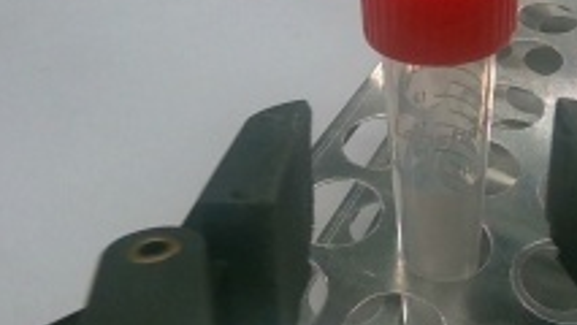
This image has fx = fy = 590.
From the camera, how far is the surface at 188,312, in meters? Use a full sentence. Relative to the camera, the surface at 188,312 sits at a depth of 0.065 metres.
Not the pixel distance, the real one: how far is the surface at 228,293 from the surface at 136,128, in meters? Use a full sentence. Between the surface at 228,293 and the surface at 136,128, the distance is 0.204 metres.
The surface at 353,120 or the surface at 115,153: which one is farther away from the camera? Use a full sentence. From the camera's viewpoint, the farther of the surface at 353,120 and the surface at 115,153 is the surface at 115,153.
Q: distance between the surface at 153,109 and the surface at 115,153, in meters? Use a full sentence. The straight-line distance between the surface at 153,109 and the surface at 115,153 is 0.030 metres.
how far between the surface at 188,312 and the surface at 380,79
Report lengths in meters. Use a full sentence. Taking depth into account, the surface at 188,312 and the surface at 380,79 are 0.106 metres apart.
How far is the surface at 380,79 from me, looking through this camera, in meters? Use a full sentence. The surface at 380,79 lies at roughly 0.157 metres from the camera.
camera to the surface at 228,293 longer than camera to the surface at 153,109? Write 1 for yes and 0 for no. 0
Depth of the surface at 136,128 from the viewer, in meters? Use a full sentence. The camera is separated from the surface at 136,128 by 0.274 metres.
